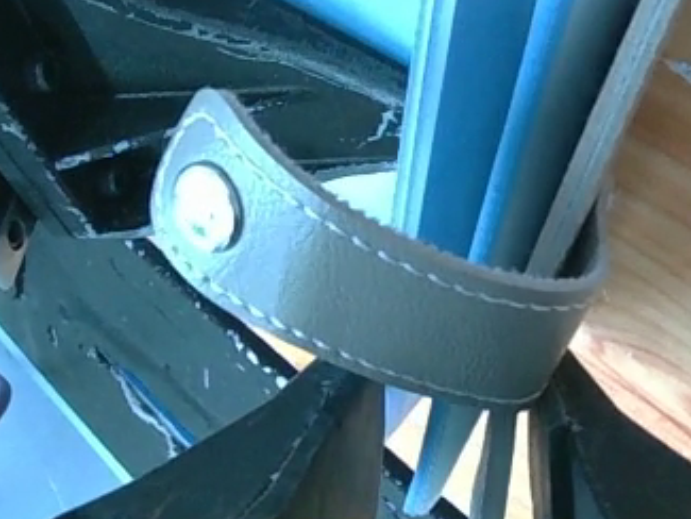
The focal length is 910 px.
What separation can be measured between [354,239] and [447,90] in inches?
0.97

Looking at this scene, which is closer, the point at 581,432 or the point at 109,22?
the point at 581,432

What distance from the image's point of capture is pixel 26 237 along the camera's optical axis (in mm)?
189

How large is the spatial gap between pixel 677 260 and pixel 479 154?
2.82 inches

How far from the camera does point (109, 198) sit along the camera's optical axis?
18.8 cm

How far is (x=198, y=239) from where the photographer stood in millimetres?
106

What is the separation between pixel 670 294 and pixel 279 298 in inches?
3.90

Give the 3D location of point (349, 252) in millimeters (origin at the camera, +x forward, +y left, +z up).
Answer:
(98, -1, 1)

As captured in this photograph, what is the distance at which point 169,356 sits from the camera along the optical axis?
0.359m

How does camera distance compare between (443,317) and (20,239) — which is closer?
(443,317)

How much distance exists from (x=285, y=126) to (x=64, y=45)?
0.134ft

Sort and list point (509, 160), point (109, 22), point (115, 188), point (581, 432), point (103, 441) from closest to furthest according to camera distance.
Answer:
point (581, 432) → point (509, 160) → point (109, 22) → point (115, 188) → point (103, 441)

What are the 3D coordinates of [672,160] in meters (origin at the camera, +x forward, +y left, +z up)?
(0.163, -0.061, 0.018)

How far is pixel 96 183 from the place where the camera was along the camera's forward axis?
0.184 metres

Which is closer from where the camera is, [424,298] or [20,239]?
[424,298]

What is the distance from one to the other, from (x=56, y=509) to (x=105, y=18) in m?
0.416

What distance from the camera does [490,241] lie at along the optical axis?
0.120 m

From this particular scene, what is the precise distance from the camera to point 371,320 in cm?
10.1

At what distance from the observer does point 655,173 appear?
0.546ft

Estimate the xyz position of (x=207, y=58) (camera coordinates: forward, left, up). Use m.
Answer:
(0.165, 0.023, 0.035)

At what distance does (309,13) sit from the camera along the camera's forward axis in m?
0.164

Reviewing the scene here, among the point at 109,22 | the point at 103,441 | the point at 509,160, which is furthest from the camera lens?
the point at 103,441
